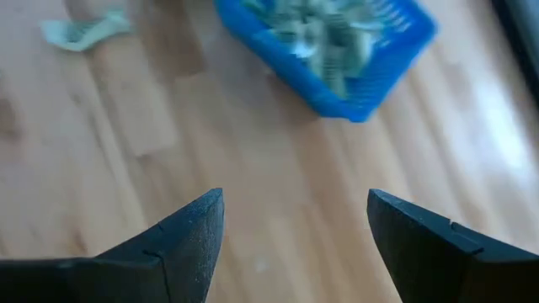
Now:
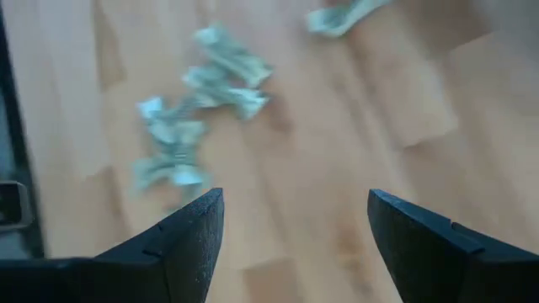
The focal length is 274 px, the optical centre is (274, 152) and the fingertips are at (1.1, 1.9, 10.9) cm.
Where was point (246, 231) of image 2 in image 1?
out of view
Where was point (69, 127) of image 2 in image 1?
out of view
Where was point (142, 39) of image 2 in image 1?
out of view
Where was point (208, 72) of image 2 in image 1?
out of view
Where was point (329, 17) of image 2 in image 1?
[71, 33]
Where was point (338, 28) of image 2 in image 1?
[74, 43]
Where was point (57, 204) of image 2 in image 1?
out of view
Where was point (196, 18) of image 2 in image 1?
out of view
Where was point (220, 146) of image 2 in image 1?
out of view
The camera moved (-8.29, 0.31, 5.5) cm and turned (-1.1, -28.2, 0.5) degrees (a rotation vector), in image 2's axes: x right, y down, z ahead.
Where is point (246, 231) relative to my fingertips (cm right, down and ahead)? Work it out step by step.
Match in image 1: out of view, so can't triangulate
Depth by eye ≈ 20.7 cm
Right of the camera = (x - centre x) * depth / focal length = (246 - 274) * 20.7 / 274 = -2.1 cm
Down from the camera = (y - centre y) * depth / focal length = (231 - 152) * 20.7 / 274 = 6.0 cm
Offset = (right, down, depth) - fingertips = (-2.1, 6.0, 20.7) - (1.1, 1.9, 10.9) = (-3.2, 4.1, 9.8) cm
Between the fingers? no
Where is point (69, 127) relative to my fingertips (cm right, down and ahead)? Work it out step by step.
Match in image 1: out of view, so can't triangulate
Depth by eye ≈ 26.6 cm
Right of the camera ≈ -20.2 cm
Down from the camera ≈ -2.4 cm
Offset = (right, down, depth) - fingertips = (-20.2, -2.4, 26.6) - (1.1, 1.9, 10.9) = (-21.3, -4.3, 15.7) cm
Between the fingers? no
